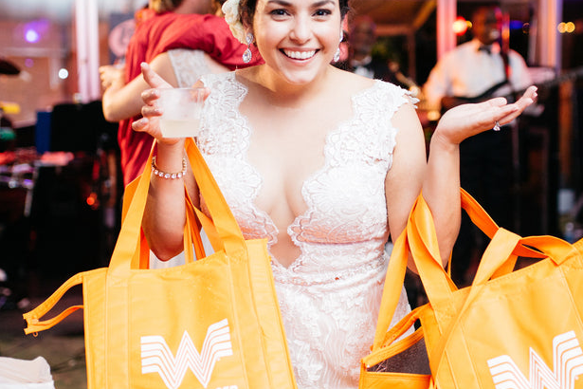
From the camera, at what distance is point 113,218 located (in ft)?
17.5

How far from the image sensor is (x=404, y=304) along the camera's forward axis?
174 centimetres

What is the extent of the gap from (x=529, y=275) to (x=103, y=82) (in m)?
2.07

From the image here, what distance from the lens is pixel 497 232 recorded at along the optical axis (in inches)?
52.7

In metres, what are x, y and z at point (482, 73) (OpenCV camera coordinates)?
(1.59, -1.00, 5.86)

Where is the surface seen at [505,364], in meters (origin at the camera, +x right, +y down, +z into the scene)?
(0.35, 0.28, 1.18)

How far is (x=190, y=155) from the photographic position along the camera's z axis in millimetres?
1376

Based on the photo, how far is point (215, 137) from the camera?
5.45ft

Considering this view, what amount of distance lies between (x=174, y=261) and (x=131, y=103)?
0.55m

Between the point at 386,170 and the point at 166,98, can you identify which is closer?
the point at 166,98

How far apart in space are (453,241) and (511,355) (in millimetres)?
342

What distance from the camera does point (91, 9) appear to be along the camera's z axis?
6.50 metres

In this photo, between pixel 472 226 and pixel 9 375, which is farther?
pixel 472 226

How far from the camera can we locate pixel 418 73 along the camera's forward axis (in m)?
7.35

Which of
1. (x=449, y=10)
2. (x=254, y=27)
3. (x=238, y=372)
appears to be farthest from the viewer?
(x=449, y=10)

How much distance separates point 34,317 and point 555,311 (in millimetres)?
914

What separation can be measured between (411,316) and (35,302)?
14.6 feet

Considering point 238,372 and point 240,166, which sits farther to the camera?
point 240,166

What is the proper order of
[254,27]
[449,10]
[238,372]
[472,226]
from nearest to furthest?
[238,372] < [254,27] < [472,226] < [449,10]

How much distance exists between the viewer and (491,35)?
5748mm

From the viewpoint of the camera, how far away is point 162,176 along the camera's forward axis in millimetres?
1425

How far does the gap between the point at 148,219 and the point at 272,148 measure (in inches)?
13.1

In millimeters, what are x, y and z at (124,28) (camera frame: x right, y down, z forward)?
(-1526, -1518, 6577)
